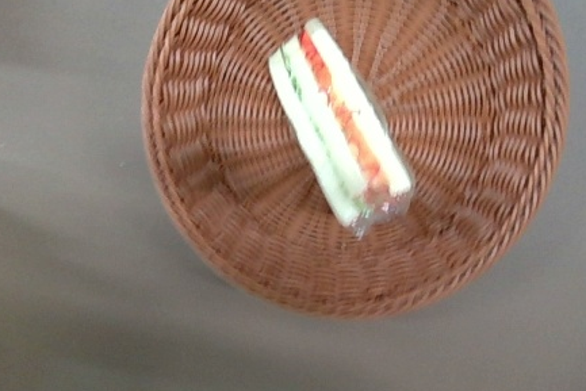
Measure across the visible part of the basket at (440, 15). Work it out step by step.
Actual size: about 28.9 cm
Opposite edges: (142, 119), (566, 119)
Size in the image = 566 - 142 = 424 px
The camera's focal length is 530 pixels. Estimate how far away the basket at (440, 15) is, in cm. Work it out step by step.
Distance from the camera = focal length * actual size / size in the image = 530 * 28.9 / 424 = 36.1 cm
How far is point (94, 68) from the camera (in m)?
0.417
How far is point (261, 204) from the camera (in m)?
0.430
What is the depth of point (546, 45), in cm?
33.0
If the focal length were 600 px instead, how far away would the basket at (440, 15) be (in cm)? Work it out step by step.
Distance from the camera = focal length * actual size / size in the image = 600 * 28.9 / 424 = 40.9 cm
